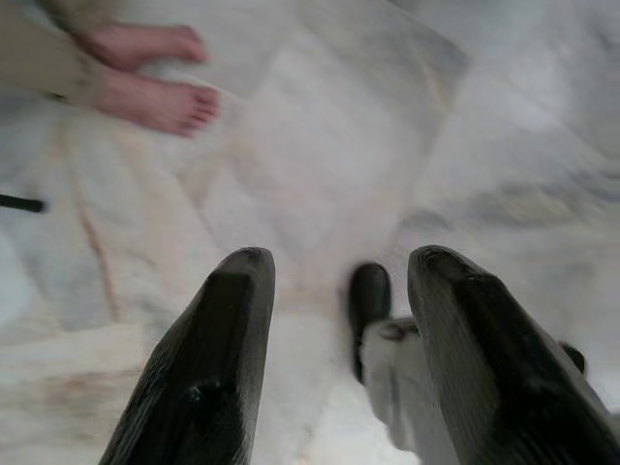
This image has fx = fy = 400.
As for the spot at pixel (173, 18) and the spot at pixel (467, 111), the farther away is the spot at pixel (173, 18).
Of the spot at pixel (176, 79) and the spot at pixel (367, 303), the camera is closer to the spot at pixel (367, 303).
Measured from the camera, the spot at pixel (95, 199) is seventy-nine centimetres away.
